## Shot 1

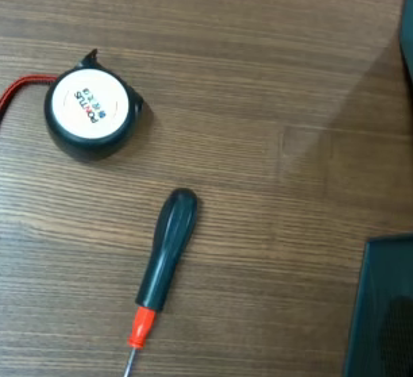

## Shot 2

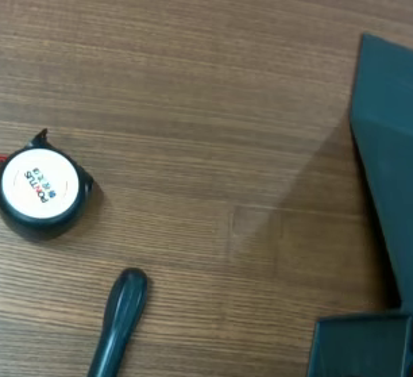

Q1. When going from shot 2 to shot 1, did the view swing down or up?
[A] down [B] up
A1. [A] down

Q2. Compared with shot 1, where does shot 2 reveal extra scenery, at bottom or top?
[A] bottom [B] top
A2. [B] top

